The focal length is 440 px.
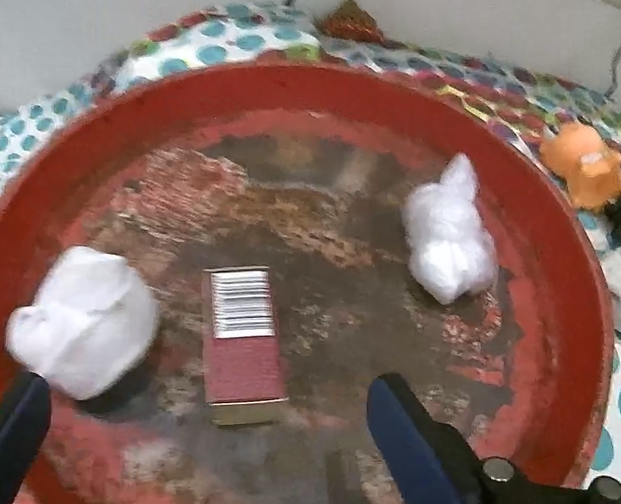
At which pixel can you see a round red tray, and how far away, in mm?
(66, 171), 234 mm

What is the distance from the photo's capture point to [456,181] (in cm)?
22.7

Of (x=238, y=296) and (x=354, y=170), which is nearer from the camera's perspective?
(x=238, y=296)

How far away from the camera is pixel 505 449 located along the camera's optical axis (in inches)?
7.01

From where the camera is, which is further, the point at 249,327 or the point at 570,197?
the point at 570,197

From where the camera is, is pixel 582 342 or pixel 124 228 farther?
pixel 124 228

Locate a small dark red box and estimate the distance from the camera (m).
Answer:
[243,344], 0.168 m

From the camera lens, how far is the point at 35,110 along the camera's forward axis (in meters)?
0.490

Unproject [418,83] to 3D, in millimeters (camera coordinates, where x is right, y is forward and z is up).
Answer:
(102, 369, 147)

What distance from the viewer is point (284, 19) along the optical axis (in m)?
0.381

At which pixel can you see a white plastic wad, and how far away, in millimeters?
(449, 235), 212 millimeters

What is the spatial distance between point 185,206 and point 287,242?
65 mm

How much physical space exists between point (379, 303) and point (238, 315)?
0.259 ft

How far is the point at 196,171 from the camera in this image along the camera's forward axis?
0.883 ft

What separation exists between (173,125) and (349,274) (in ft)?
0.529

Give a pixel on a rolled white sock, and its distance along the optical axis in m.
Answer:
[88,322], 0.149 m

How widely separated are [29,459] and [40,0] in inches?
21.68

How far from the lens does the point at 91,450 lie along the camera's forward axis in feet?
0.512

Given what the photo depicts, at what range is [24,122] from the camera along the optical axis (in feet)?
1.581

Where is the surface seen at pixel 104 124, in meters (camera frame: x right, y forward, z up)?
(-0.126, 0.247, 0.082)

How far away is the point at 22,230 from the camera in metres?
0.202
